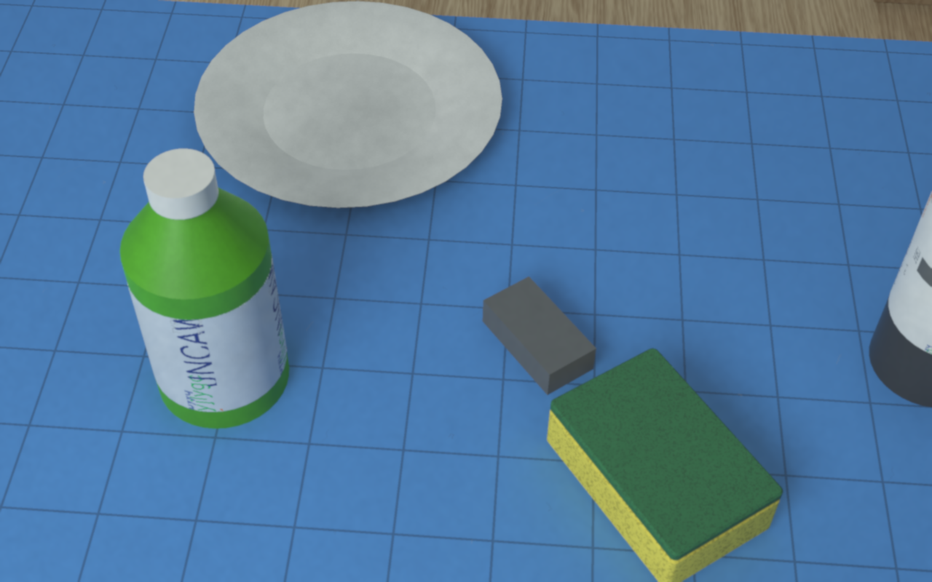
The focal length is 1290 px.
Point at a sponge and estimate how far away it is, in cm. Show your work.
Location: (662, 466)
Endpoints: (595, 377), (732, 550)
Span in pixels = √((732 − 595)² + (550 − 377)²) = 221 px
Real span ≈ 10.2 cm
Depth = focal length × real span / span in pixels = 1290 × 10.2 / 221 = 59.5 cm
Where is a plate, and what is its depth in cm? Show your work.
Location: (347, 104)
Endpoints: (194, 104), (501, 104)
Span in pixels = 501 − 194 = 307 px
Real span ≈ 18.4 cm
Depth = focal length × real span / span in pixels = 1290 × 18.4 / 307 = 77.3 cm
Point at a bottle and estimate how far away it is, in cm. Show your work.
Location: (205, 295)
Endpoints: (132, 302), (275, 274)
Span in pixels = √((275 − 132)² + (302 − 274)²) = 146 px
Real span ≈ 6.5 cm
Depth = focal length × real span / span in pixels = 1290 × 6.5 / 146 = 57.4 cm
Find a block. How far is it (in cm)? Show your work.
Location: (538, 335)
Endpoints: (513, 356), (563, 312)
Span in pixels = √((563 − 513)² + (356 − 312)²) = 67 px
Real span ≈ 3.4 cm
Depth = focal length × real span / span in pixels = 1290 × 3.4 / 67 = 65.5 cm
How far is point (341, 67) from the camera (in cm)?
81.4
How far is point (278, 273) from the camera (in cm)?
70.9
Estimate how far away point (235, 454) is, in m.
0.634
